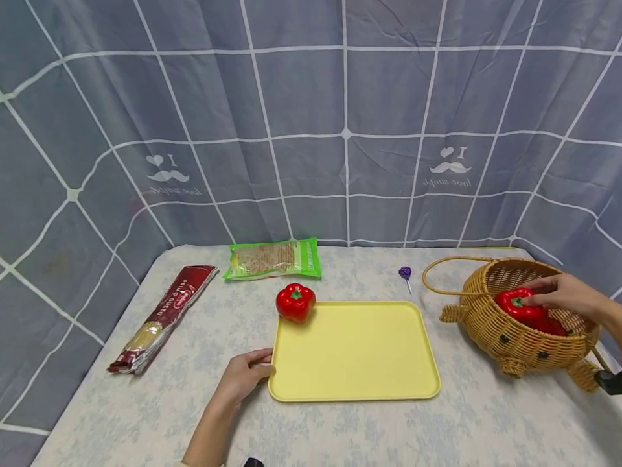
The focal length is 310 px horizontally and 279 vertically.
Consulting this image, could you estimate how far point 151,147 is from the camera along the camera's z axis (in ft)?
2.19

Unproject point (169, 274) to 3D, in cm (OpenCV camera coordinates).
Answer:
(-34.1, 11.1, 78.8)

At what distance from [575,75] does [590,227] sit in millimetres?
354

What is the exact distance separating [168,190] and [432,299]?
673 mm

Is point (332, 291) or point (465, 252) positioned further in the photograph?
point (465, 252)

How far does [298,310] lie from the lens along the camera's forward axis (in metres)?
0.60

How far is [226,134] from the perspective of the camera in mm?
623

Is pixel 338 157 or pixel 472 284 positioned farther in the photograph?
pixel 338 157

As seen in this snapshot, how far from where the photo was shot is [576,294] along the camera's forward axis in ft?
1.43

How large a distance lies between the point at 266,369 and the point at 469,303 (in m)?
0.39

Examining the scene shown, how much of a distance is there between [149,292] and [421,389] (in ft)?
2.05

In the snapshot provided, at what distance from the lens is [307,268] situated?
0.74 meters

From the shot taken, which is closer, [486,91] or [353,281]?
[486,91]

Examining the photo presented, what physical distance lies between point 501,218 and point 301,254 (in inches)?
20.96

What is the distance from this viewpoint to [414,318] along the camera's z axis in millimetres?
638

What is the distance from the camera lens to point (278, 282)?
74.9cm

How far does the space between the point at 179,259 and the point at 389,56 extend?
2.293 ft

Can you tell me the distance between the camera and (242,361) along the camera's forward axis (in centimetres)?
53.4

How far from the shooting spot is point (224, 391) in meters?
0.47

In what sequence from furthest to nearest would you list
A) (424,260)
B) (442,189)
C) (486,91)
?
(424,260)
(442,189)
(486,91)

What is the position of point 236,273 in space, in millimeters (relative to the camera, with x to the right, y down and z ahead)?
(-174, 104, 748)

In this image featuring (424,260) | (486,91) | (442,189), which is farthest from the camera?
(424,260)

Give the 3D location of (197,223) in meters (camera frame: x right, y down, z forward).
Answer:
(-0.285, -0.029, 0.811)
